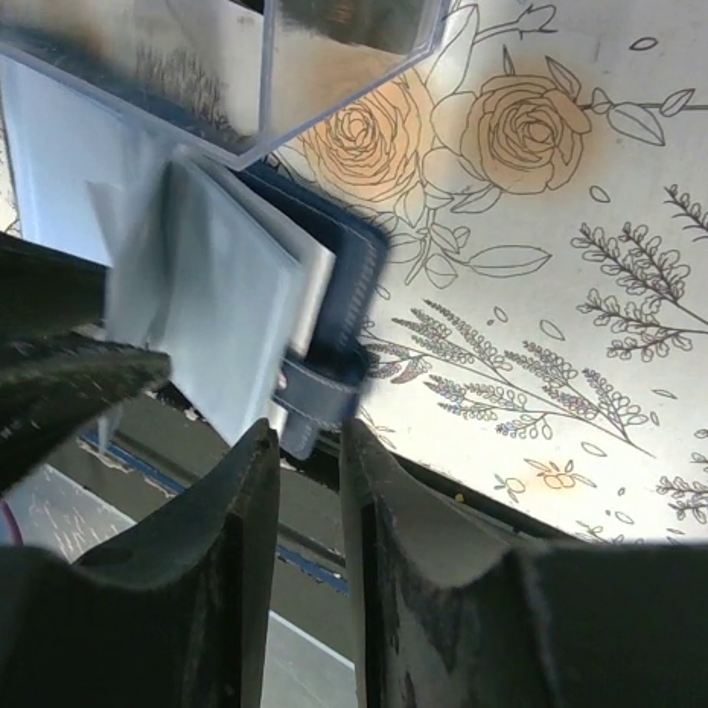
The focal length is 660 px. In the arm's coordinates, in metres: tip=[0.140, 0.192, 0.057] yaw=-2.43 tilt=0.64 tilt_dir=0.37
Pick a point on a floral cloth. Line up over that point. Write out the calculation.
Floral cloth: at (649, 174)
Spot straight below the gripper: (422, 315)
Error right in the picture ≈ 0.046 m
Error up in the picture ≈ 0.053 m
Picture right, in the arm's axes = (cos(yaw), sin(yaw)) = (cos(-2.43), sin(-2.43)) = (-0.757, -0.653)
Picture up, in the arm's axes = (-sin(yaw), cos(yaw)) = (0.653, -0.757)
Move = error right × picture right + error up × picture up = 0.046 × (-0.757, -0.653) + 0.053 × (0.653, -0.757) = (0.000, -0.070) m
Goal = tip + move = (0.140, 0.192) + (0.000, -0.070) = (0.140, 0.122) m
Distance to move = √(0.000² + (-0.070)²) = 0.070 m
Lined up before the move (within 0.02 m)? 0.070 ≥ 0.02, so no
